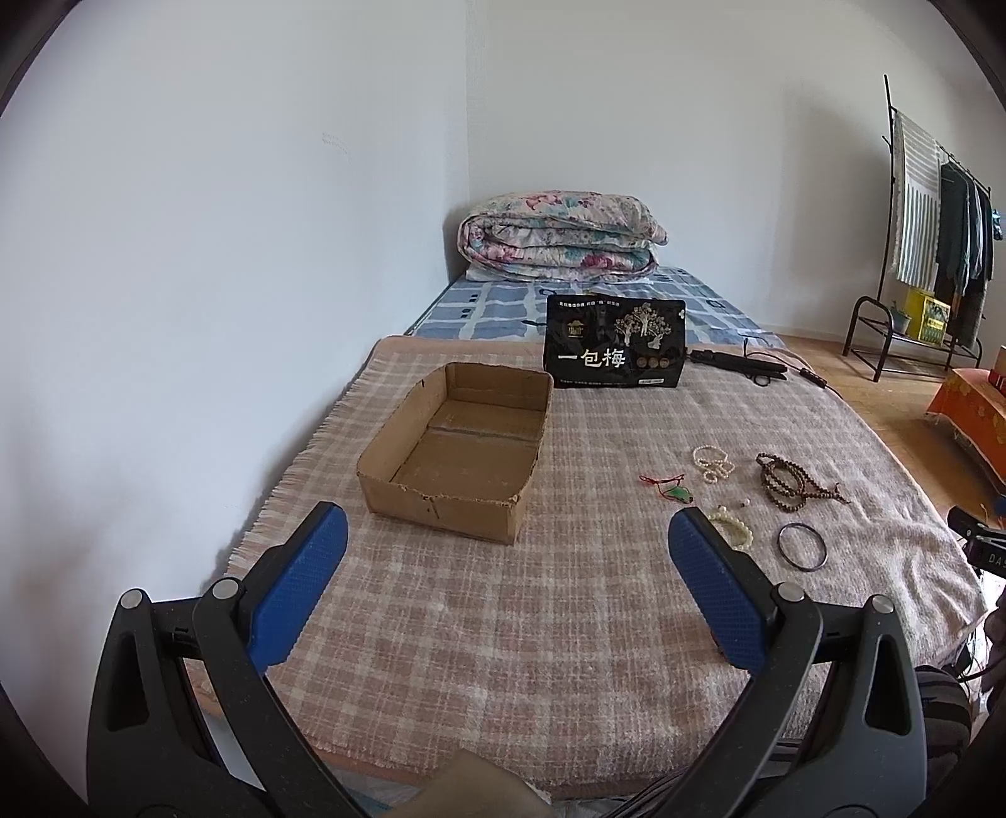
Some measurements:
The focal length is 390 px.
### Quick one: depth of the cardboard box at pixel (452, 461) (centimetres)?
roughly 46.8 cm

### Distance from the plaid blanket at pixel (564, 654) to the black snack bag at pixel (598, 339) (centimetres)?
roughly 46.9 cm

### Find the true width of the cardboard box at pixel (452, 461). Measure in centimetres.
roughly 18.9 cm

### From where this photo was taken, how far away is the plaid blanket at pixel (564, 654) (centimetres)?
roughly 25.9 cm

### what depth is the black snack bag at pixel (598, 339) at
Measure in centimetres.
roughly 60.5 cm

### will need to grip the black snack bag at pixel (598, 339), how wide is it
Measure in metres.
roughly 0.147 m

